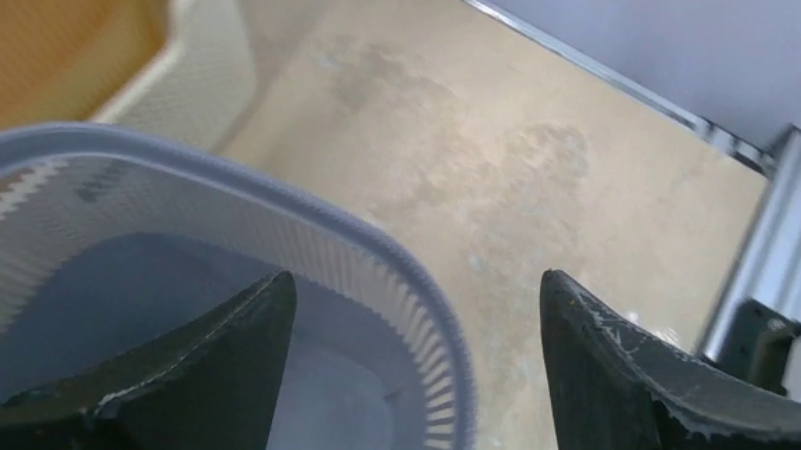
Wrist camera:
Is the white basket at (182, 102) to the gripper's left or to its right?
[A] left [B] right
A
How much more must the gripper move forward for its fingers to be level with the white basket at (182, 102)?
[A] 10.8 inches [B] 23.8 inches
A
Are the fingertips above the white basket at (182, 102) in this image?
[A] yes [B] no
B
